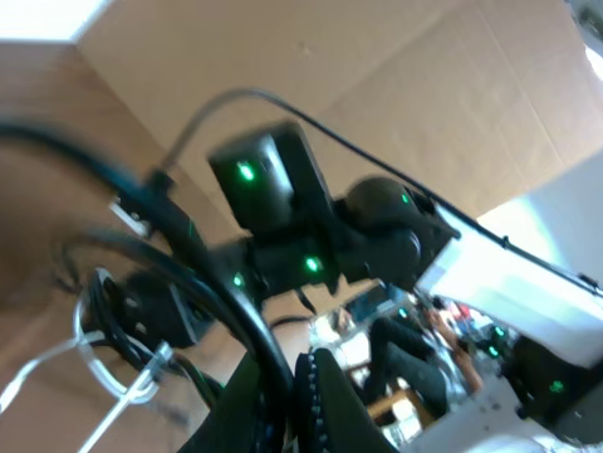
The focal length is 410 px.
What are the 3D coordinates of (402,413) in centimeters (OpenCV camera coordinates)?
(48.0, 89.0, 195.1)

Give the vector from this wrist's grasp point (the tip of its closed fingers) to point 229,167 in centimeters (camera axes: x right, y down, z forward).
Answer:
(-4.3, -7.2, 16.9)

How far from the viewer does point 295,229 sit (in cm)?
29.2

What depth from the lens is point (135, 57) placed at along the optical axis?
81.2 centimetres

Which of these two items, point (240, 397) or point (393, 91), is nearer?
point (240, 397)

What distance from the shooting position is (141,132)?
2.772ft

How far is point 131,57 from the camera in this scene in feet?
2.666

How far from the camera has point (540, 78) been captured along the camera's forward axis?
0.818m

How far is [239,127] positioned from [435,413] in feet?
5.345

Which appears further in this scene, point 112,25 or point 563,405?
point 112,25

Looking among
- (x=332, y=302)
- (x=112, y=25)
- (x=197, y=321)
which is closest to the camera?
(x=197, y=321)

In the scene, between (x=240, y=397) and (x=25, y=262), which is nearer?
(x=240, y=397)

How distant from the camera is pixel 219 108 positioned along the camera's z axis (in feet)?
2.820

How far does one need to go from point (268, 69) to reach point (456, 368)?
5.615 ft

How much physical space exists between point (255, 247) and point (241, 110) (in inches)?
24.39

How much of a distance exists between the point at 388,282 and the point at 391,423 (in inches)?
80.22

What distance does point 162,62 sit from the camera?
32.18 inches

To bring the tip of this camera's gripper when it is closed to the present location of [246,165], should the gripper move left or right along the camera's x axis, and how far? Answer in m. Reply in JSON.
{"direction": "left", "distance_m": 0.032}

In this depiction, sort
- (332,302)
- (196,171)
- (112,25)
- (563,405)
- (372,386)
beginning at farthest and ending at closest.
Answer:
(372,386) → (332,302) → (196,171) → (112,25) → (563,405)

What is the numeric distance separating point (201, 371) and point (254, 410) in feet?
1.734

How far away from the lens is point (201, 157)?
2.967ft

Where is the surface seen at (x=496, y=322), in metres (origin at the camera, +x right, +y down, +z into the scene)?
(0.158, 0.078, 0.333)

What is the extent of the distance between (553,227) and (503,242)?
13.730ft

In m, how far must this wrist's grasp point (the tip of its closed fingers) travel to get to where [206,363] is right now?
0.548

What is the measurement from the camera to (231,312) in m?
0.091

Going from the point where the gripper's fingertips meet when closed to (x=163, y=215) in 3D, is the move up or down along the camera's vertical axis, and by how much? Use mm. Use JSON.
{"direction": "up", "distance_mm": 36}

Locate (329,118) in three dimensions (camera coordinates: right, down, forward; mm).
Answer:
(59, -227, 865)
